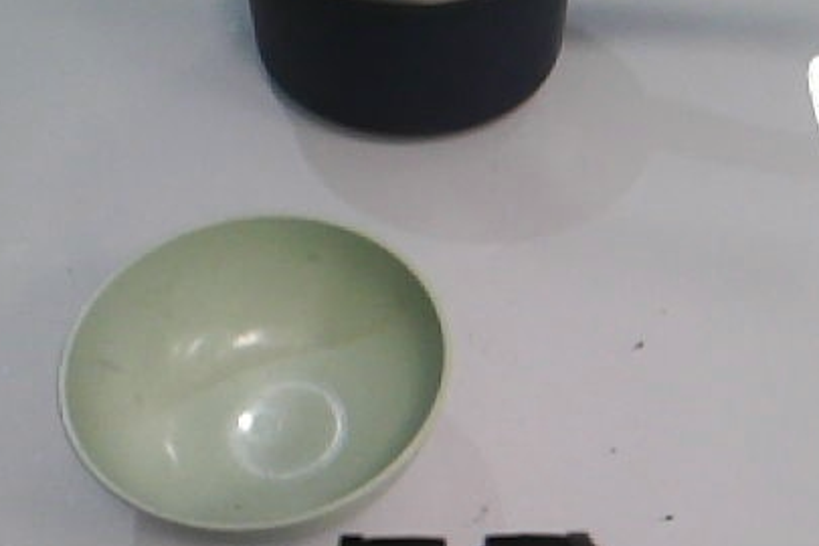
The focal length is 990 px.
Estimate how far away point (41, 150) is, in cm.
48.3
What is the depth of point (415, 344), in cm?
38.4
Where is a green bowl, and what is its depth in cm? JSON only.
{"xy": [253, 377], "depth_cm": 41.6}
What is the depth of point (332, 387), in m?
0.413
